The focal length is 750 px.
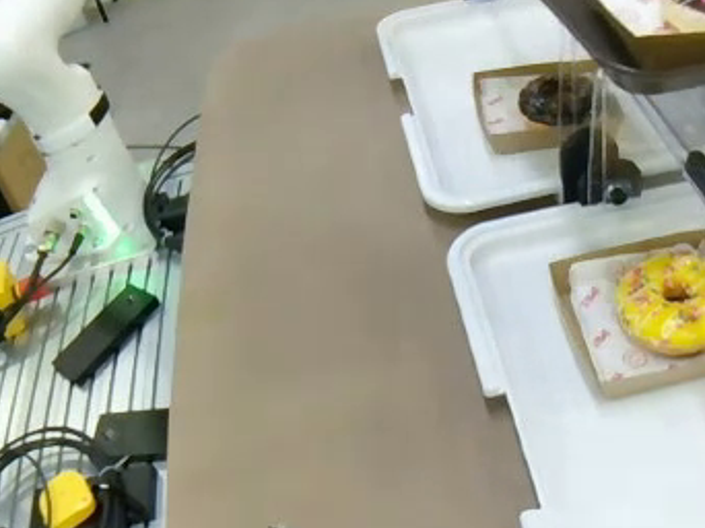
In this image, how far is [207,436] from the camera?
58.9 centimetres

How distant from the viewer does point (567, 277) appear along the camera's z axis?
23.06 inches

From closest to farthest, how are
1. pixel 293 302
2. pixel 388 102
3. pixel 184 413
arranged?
pixel 184 413 → pixel 293 302 → pixel 388 102

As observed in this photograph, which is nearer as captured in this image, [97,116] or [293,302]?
[293,302]

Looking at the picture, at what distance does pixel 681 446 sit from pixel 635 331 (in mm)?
97

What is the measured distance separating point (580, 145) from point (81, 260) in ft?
2.346

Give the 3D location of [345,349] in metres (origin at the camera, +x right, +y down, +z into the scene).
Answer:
(-0.007, 0.070, 0.618)

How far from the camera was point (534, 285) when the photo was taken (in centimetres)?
60.7

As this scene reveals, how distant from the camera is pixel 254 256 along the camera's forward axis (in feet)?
2.409

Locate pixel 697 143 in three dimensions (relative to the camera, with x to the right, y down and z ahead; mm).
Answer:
(201, -76, 408)

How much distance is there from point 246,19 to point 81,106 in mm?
2497

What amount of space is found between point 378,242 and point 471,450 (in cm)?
24.8

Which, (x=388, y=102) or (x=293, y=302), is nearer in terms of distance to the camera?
(x=293, y=302)

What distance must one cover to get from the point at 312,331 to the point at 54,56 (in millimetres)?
535

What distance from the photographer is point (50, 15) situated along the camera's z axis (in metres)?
0.855

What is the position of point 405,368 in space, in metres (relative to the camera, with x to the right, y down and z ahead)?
(0.041, 0.082, 0.588)

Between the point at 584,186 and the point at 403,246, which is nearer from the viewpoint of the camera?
the point at 584,186

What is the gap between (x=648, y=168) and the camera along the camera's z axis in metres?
0.664

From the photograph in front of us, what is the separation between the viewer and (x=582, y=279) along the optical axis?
1.925 feet

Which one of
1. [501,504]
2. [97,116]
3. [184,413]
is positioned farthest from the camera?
[97,116]

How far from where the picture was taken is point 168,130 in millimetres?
2684

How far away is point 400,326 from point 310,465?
5.64 inches

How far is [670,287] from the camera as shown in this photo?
0.538 meters
